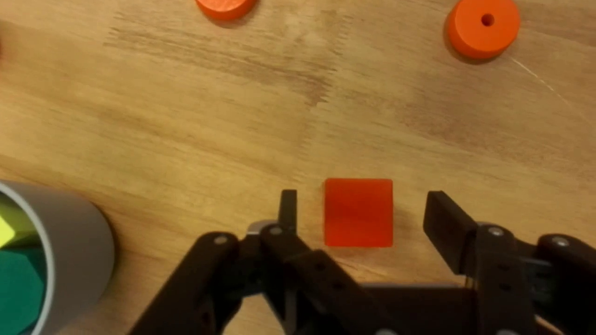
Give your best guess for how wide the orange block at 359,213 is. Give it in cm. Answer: Roughly 3.3 cm
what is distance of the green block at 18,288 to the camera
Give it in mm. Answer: Roughly 151 mm
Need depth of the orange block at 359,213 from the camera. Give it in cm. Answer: Roughly 16.3 cm
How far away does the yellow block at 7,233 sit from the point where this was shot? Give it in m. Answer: Roughly 0.155 m
